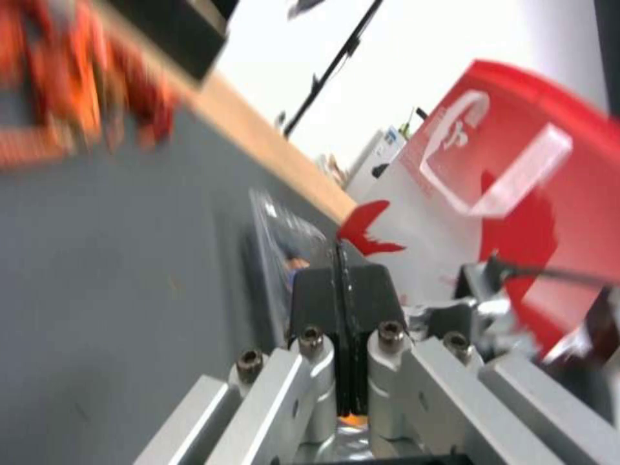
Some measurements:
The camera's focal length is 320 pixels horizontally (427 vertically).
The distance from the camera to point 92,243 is 0.13 m.
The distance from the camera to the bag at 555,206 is 0.28 m.
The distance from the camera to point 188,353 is 0.16 m.
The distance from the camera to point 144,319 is 0.14 m.
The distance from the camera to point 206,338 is 0.17 m.
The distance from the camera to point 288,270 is 0.30 m.
